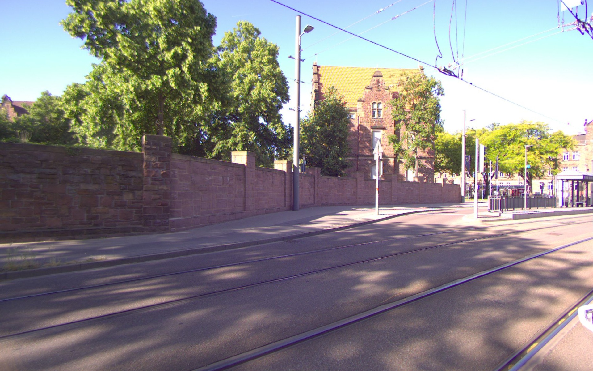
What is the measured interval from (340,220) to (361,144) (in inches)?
1277

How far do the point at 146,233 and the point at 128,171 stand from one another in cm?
176

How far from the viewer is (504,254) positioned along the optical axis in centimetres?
707

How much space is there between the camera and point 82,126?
15.4m

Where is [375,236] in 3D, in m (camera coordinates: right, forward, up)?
(2.43, 9.66, -1.49)

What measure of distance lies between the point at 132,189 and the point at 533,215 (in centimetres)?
2080

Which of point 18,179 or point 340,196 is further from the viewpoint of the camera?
point 340,196

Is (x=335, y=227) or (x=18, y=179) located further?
(x=335, y=227)

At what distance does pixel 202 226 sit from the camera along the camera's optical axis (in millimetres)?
10059

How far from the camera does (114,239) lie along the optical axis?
7683 millimetres

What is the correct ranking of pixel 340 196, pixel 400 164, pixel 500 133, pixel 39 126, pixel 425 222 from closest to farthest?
pixel 425 222, pixel 340 196, pixel 400 164, pixel 500 133, pixel 39 126

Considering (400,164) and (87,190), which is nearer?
(87,190)

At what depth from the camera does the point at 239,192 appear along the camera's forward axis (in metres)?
12.6

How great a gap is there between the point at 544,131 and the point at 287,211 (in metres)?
52.8

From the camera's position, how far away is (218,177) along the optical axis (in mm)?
11376

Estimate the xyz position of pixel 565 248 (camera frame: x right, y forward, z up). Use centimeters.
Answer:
(712, 811, -154)

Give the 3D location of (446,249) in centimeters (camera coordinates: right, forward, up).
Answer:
(378, 781, -151)

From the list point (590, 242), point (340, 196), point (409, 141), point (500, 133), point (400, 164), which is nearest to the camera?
point (590, 242)

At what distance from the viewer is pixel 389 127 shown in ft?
143

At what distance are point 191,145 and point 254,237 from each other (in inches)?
1188

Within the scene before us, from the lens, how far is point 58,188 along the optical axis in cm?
773

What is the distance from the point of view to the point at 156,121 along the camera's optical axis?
17.5m

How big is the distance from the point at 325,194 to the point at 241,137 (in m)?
13.8
